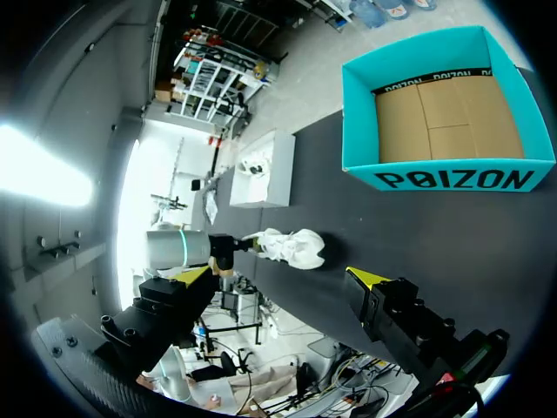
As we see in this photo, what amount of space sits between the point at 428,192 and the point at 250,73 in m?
3.577

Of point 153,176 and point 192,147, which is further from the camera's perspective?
point 192,147

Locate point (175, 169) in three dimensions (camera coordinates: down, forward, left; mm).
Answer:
(-828, 3696, 2404)

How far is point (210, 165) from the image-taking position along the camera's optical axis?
15.851ft

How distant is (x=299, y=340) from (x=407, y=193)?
176.4 cm

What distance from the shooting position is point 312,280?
1.738 ft

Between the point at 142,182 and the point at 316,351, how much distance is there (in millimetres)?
5023

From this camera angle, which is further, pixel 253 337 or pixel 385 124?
pixel 253 337

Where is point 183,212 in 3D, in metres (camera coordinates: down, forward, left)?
(0.192, 4.317, 2.510)

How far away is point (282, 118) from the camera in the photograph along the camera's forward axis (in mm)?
2426

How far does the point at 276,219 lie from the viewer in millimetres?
744

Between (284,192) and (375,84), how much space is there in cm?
48.2

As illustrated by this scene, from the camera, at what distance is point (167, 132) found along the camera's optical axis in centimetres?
415.7

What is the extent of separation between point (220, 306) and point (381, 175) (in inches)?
88.58

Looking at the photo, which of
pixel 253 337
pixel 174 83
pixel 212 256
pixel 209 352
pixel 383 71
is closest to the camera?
pixel 383 71

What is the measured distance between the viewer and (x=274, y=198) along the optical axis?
2.148ft

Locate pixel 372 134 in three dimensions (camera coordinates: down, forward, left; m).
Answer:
(-0.171, 0.381, -0.224)

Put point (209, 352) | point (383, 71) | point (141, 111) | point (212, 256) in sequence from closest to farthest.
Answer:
1. point (383, 71)
2. point (212, 256)
3. point (209, 352)
4. point (141, 111)

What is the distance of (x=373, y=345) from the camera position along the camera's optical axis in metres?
0.312

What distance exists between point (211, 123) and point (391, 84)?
5.271m

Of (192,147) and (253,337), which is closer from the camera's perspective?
(253,337)

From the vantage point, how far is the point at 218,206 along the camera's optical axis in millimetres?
1467

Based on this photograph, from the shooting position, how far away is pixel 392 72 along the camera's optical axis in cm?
29.7
